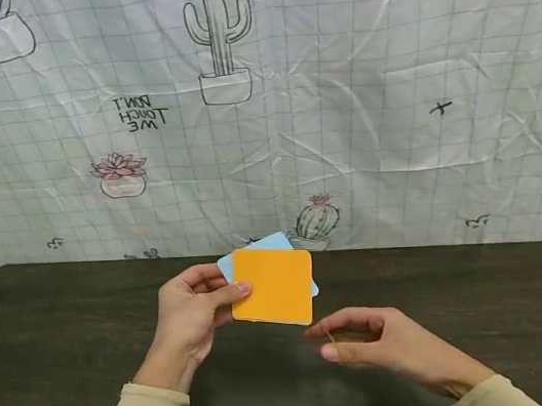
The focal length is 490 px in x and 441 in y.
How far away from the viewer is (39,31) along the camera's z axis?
508mm

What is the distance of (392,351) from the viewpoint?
515 mm

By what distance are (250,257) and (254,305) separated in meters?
0.054

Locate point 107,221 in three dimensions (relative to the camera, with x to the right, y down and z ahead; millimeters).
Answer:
(-241, 32, 715)

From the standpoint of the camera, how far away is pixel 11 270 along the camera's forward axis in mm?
760

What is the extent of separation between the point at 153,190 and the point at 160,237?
97mm

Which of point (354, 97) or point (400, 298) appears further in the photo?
point (400, 298)

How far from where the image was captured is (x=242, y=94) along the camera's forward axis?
586 mm

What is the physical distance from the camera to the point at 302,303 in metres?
0.530

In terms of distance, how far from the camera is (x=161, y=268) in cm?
78.0

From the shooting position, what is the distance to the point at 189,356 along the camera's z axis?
48.7cm

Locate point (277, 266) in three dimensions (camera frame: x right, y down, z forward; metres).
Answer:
(0.004, 0.072, 0.537)

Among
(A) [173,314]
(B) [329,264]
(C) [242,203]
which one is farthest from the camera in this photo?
(B) [329,264]

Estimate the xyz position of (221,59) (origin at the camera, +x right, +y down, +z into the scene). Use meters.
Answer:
(-0.054, -0.179, 0.552)

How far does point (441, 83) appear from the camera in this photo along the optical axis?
23.79 inches

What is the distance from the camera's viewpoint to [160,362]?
1.517 feet

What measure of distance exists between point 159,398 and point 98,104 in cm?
37.3

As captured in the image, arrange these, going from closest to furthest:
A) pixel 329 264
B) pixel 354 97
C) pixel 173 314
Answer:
1. pixel 173 314
2. pixel 354 97
3. pixel 329 264

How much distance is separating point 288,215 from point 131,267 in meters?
0.265

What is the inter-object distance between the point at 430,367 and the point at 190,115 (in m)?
0.375

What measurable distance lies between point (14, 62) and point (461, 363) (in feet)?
1.869

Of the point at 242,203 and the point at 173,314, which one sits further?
the point at 242,203

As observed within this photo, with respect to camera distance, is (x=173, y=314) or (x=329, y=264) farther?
(x=329, y=264)
